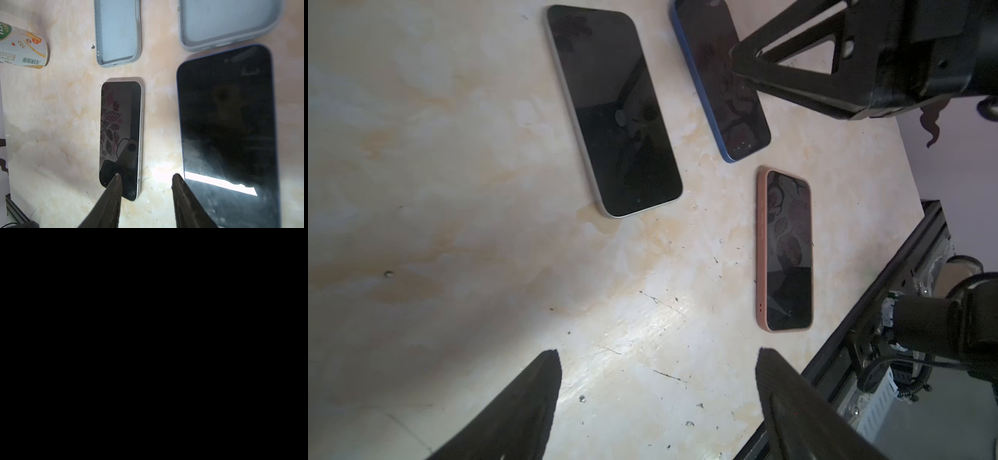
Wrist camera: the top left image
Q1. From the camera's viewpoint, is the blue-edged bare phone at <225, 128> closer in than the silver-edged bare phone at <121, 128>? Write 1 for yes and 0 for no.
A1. 1

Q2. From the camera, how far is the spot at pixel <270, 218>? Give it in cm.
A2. The spot at pixel <270, 218> is at a depth of 10.3 centimetres.

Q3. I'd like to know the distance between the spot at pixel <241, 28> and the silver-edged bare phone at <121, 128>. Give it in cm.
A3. The spot at pixel <241, 28> and the silver-edged bare phone at <121, 128> sit about 15.5 centimetres from each other.

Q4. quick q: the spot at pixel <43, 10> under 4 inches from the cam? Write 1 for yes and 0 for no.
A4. 0

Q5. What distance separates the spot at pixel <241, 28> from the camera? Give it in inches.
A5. The spot at pixel <241, 28> is at a depth of 4.1 inches.

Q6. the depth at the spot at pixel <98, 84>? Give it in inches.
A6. In this image, the depth of the spot at pixel <98, 84> is roughly 7.7 inches.

